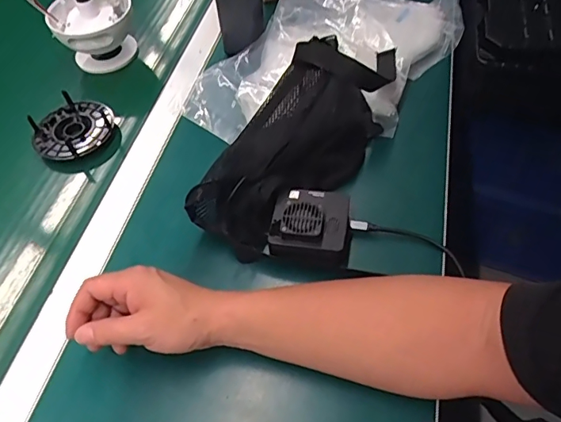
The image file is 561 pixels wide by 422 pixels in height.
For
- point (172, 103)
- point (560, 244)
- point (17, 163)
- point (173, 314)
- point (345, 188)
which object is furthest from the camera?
point (560, 244)

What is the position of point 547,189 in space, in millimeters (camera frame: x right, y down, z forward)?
(572, -47, 1035)

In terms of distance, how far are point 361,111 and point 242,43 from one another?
0.659 ft

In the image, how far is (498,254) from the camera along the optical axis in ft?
3.792

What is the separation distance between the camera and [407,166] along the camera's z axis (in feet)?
1.768

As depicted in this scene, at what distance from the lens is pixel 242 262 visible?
49.8cm

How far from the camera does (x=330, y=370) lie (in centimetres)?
40.6

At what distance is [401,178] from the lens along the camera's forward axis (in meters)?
0.541

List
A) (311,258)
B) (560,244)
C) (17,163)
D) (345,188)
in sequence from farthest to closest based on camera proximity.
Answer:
(560,244) → (17,163) → (345,188) → (311,258)

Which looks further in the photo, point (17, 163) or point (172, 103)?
point (17, 163)

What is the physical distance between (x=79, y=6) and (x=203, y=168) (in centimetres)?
28.7

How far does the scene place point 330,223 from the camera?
1.564 ft

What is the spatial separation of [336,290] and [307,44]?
0.892ft

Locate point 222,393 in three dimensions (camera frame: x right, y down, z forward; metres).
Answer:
(-0.051, 0.159, 0.421)

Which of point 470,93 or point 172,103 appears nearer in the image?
point 172,103

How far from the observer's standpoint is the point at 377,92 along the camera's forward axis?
0.557 meters

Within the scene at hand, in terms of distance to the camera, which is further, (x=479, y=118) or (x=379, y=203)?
(x=479, y=118)

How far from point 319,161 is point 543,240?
80.8cm

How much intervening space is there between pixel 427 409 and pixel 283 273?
0.181 meters

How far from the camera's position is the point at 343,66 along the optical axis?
505 millimetres

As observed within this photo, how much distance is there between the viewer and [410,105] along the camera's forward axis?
1.831ft

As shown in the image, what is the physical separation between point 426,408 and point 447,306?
96 millimetres

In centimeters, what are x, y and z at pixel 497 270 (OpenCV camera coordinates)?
(53.4, 14.7, 119.1)
